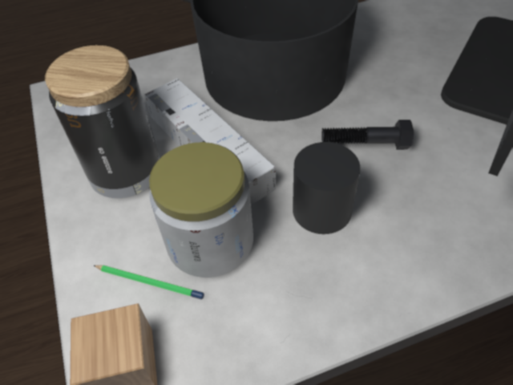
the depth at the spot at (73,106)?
43.3 centimetres
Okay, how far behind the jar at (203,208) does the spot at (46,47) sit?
162.7 centimetres
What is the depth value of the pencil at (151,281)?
46.2 centimetres
